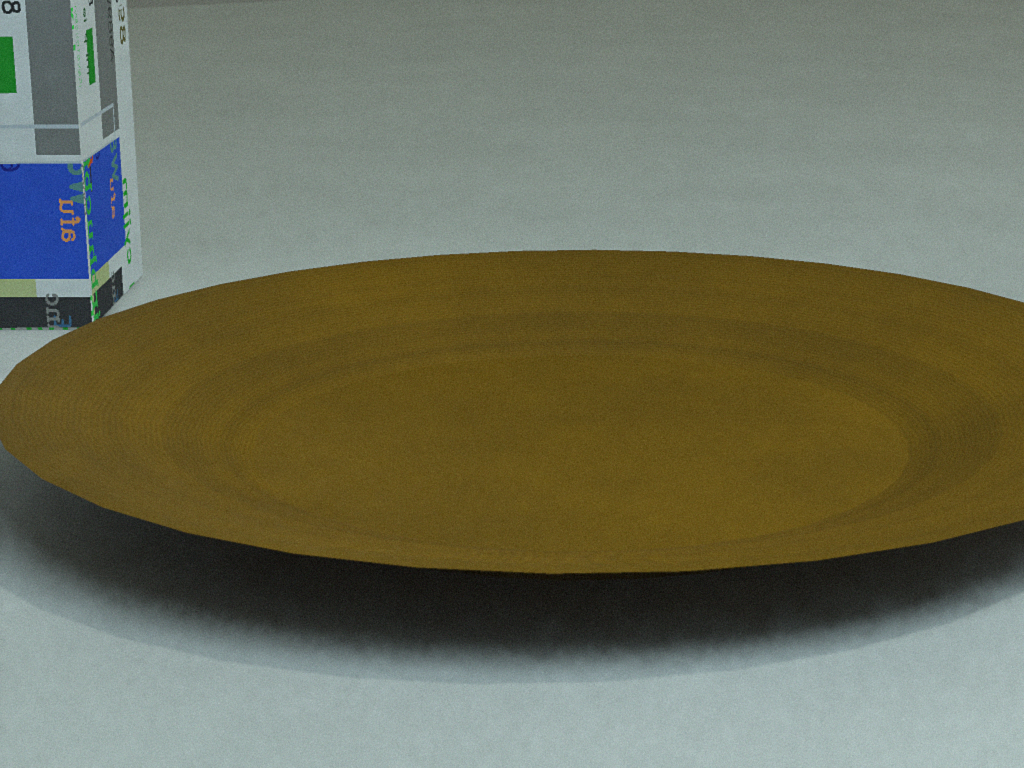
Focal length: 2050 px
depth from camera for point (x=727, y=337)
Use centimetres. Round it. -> 47 centimeters
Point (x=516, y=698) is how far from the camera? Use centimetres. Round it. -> 30 centimeters
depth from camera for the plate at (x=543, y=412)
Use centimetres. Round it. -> 42 centimeters
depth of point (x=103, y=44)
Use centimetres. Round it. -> 52 centimeters
